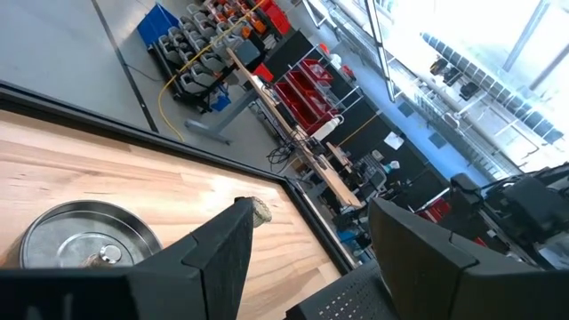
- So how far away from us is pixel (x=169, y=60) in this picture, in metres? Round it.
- 3.1 meters
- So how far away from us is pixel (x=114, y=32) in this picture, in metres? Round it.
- 2.9 meters
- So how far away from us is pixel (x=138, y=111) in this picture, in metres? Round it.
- 2.3 meters
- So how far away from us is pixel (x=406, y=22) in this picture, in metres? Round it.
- 4.1 meters
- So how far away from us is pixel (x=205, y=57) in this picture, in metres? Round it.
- 2.8 meters
